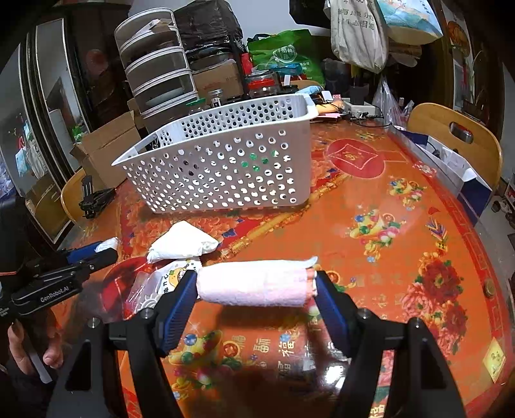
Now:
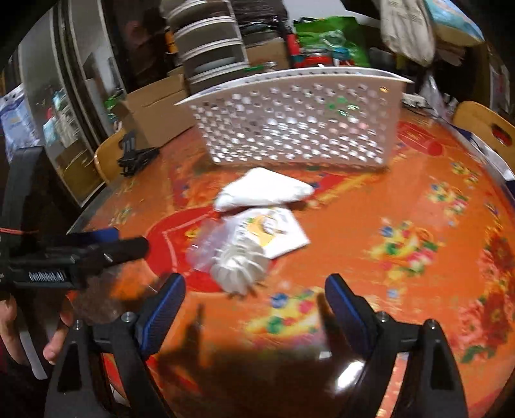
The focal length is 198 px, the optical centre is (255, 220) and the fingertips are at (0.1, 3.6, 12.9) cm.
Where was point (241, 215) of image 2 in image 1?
[167, 267]
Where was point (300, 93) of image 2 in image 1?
[203, 152]
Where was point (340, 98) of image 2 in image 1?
[241, 150]
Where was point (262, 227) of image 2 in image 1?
[178, 279]
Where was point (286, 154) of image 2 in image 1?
[206, 204]
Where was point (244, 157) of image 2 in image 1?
[173, 207]
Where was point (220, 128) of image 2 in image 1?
[147, 185]
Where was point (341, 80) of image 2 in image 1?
[237, 133]
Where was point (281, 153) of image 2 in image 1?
[202, 203]
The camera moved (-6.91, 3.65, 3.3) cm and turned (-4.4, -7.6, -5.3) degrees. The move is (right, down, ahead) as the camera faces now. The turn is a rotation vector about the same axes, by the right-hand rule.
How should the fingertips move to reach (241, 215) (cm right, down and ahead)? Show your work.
In image 1: (167, 267)
Lens distortion: too large to triangulate
Depth by eye ≈ 20.4 cm
Right of the camera = (x − centre x) × depth ÷ focal length = (241 − 255) × 20.4 ÷ 198 = -1.4 cm
Down from the camera = (y − centre y) × depth ÷ focal length = (215 − 220) × 20.4 ÷ 198 = -0.5 cm
From the fingertips = (right, down, depth) − fingertips = (-1.4, -0.5, 20.4) − (0.1, 3.6, 12.9) = (-1.5, -4.1, 7.5) cm
Between the fingers? no
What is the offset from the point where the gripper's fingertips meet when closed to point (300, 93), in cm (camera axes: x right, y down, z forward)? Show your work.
In image 1: (203, 152)
Lens distortion: too large to triangulate
Depth by eye ≈ 17.0 cm
Right of the camera ≈ 4.6 cm
Down from the camera ≈ -13.2 cm
From the fingertips = (right, down, depth) − fingertips = (4.6, -13.2, 17.0) − (0.1, 3.6, 12.9) = (4.5, -16.8, 4.1) cm
Between the fingers? no
